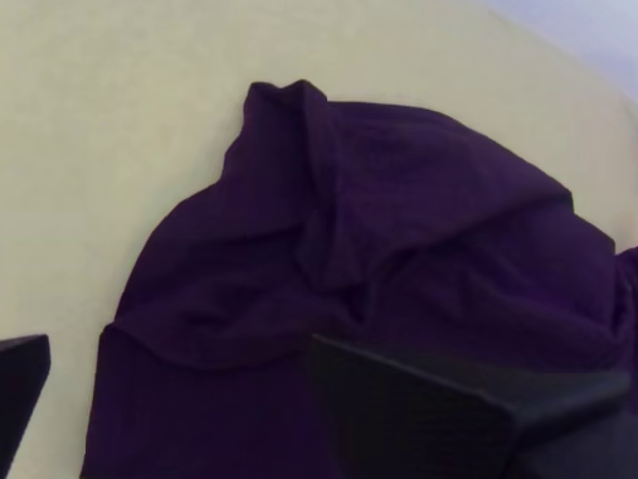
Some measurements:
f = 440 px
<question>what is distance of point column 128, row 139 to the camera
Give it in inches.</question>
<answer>Depth: 10.4 inches.</answer>
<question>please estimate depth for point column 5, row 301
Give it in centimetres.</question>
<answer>Around 20.6 centimetres.</answer>
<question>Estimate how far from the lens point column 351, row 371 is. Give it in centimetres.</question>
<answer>Roughly 9.1 centimetres.</answer>
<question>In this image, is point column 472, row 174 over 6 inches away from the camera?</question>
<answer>Yes.</answer>
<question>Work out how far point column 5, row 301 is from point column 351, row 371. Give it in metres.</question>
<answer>Just about 0.222 metres.</answer>
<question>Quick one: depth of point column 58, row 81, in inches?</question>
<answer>Looks like 10.2 inches.</answer>
